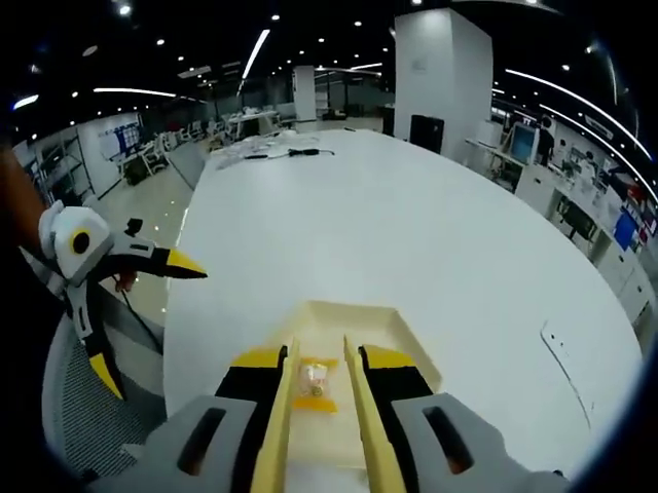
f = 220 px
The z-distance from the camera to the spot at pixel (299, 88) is 461 centimetres.
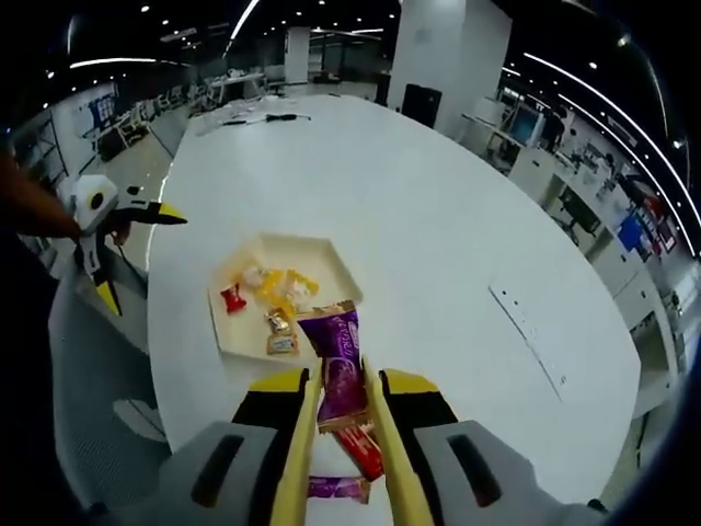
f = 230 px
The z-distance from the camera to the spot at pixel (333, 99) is 125 centimetres.
